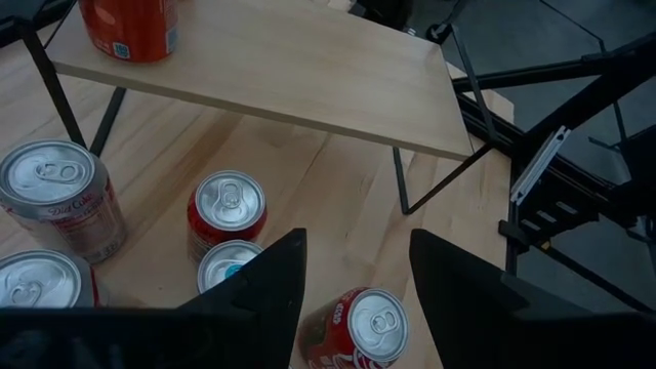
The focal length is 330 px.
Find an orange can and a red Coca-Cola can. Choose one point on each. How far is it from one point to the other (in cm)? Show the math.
Orange can: at (130, 25), depth ≈ 24.8 cm
Red Coca-Cola can: at (227, 208), depth ≈ 26.2 cm
Offset in the image plane ≈ 15.6 cm
Depth offset = 26.2 - 24.8 = 1.4 cm
Straight-line distance = √(offset in the image plane² + depth offset²) = √(15.6² + 1.4²) = 15.7 cm
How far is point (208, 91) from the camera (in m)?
0.283
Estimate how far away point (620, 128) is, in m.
3.001
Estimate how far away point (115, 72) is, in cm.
25.9
